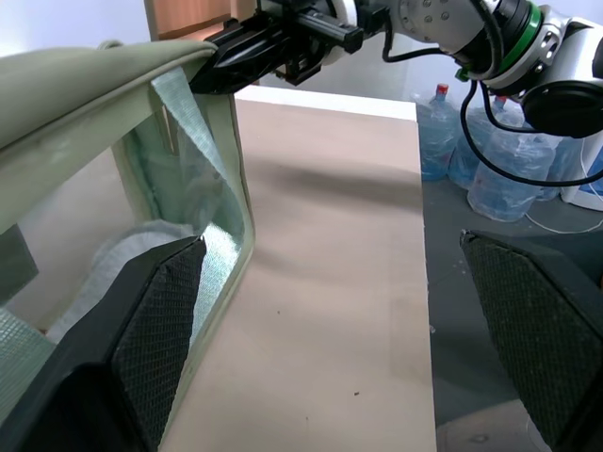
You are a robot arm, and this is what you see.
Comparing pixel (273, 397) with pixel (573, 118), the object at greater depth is pixel (573, 118).
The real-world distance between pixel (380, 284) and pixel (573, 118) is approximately 206 mm.
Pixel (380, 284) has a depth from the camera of 280 mm.
